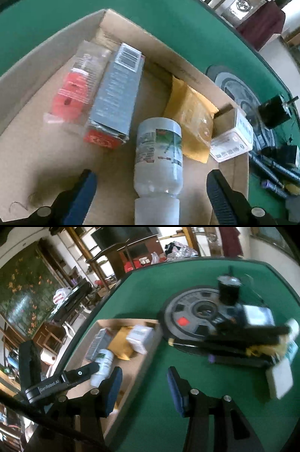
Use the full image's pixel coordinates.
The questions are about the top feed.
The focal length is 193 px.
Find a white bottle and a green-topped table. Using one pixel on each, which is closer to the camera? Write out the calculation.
White bottle: at (159, 159), depth ≈ 11.0 cm
Green-topped table: at (29, 14), depth ≈ 14.0 cm
Comparison: 11.0 < 14.0
Answer: white bottle
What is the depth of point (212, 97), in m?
0.184
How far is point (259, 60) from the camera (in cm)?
56.6
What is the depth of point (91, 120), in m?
0.100
